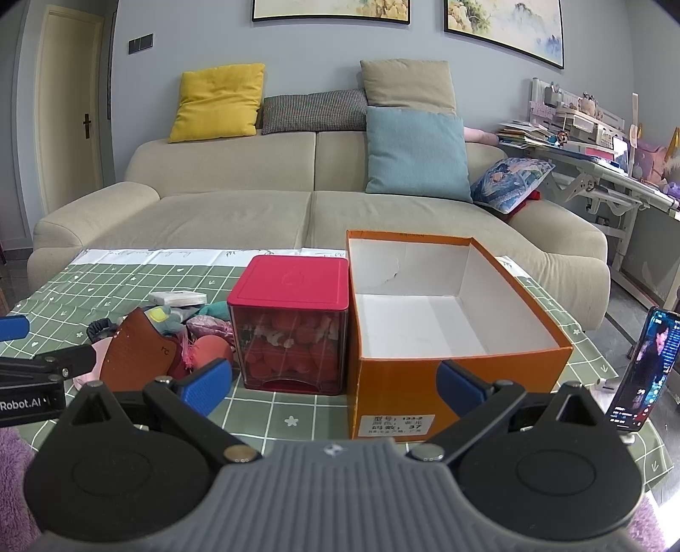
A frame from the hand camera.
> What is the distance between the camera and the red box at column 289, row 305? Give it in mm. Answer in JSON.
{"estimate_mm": 290}
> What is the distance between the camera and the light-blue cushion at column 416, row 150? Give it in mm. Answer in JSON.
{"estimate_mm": 1163}
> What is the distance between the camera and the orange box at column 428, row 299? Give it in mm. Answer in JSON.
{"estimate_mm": 524}
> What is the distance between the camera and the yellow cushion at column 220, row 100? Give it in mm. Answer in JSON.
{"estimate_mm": 1228}
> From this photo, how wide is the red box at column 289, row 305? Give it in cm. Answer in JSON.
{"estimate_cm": 11.3}
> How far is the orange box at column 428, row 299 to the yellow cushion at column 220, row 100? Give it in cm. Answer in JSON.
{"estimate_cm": 132.5}
